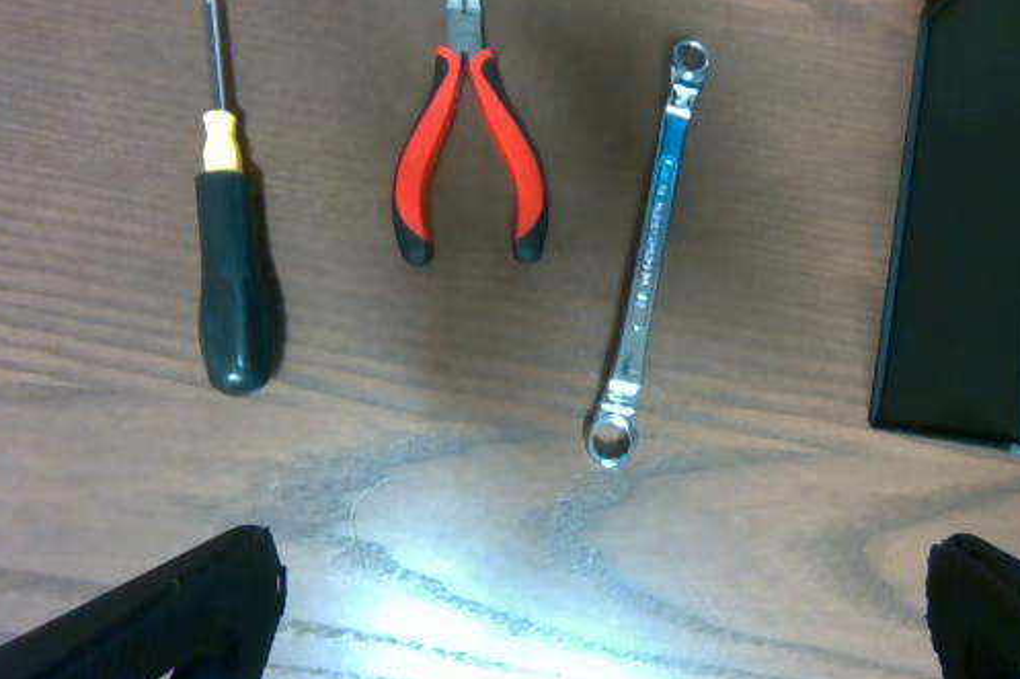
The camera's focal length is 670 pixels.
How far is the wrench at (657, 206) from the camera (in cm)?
25.9
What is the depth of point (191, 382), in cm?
23.3
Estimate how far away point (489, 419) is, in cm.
24.5
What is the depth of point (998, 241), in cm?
21.3
